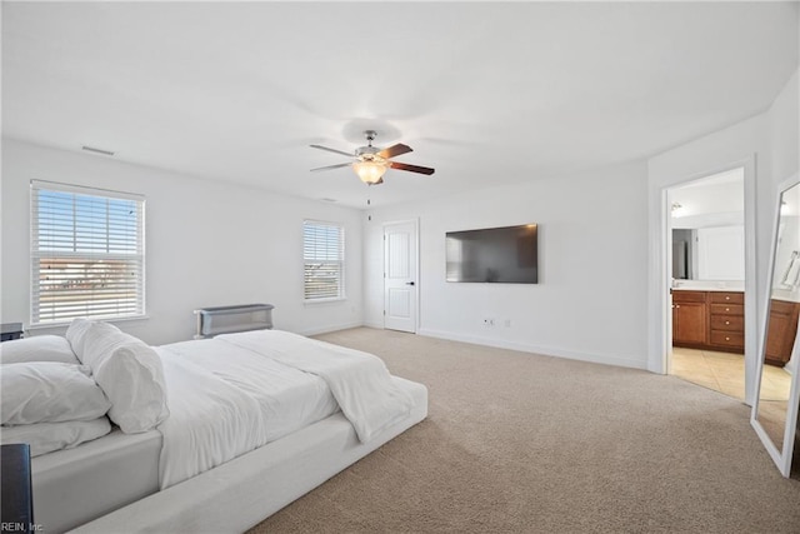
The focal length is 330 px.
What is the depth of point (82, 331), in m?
2.154
